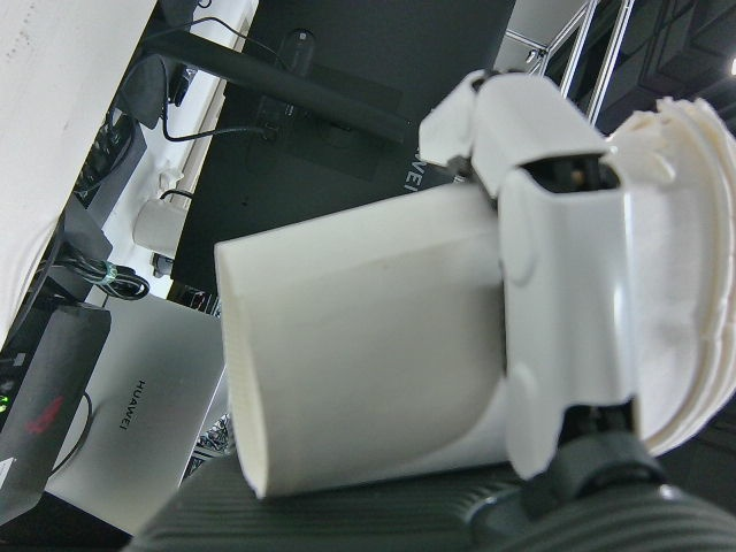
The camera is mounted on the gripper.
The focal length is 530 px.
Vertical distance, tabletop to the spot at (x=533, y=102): 239 mm.
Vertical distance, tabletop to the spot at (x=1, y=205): 0 mm.
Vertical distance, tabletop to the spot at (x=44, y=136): 0 mm.
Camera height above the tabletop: 213 mm.
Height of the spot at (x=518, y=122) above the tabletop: 237 mm.
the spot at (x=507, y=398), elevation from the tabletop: 254 mm.
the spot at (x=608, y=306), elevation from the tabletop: 255 mm.
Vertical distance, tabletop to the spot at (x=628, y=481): 265 mm.
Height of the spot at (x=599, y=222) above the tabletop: 249 mm.
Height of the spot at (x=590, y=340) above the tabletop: 255 mm.
